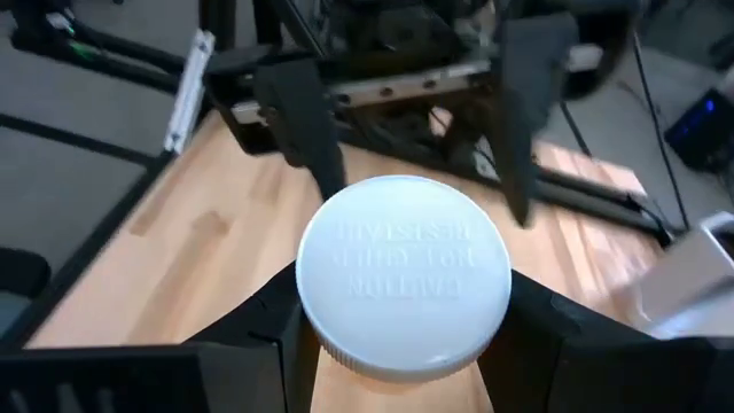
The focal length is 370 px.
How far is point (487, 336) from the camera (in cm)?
6.6
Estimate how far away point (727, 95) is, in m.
2.607
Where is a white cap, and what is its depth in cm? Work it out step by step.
Location: (404, 275)
Endpoints: (296, 278), (510, 278)
Size in pixels = 510 − 296 = 214 px
True size ≈ 4.1 cm
Distance = focal length × true size ÷ size in pixels = 370 × 4.1 ÷ 214 = 7.1 cm
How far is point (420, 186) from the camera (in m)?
0.080
